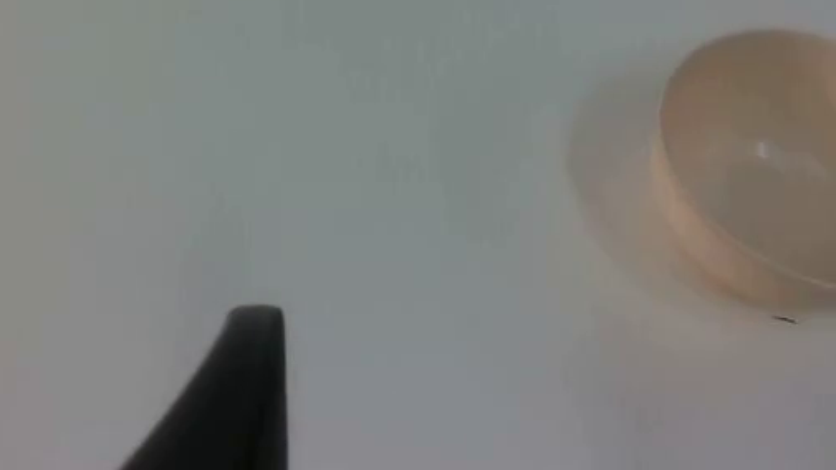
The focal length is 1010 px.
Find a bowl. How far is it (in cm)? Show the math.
Pixel: (755, 166)
Edges: (744, 32), (744, 300)
Span in the image = 300 − 32 = 268 px
Real span ≈ 13.4 cm
Distance = focal length × real span / span in the image = 1010 × 13.4 / 268 = 50.5 cm
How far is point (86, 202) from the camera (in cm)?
50.5
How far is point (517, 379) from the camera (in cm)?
46.7
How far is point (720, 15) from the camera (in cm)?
61.0
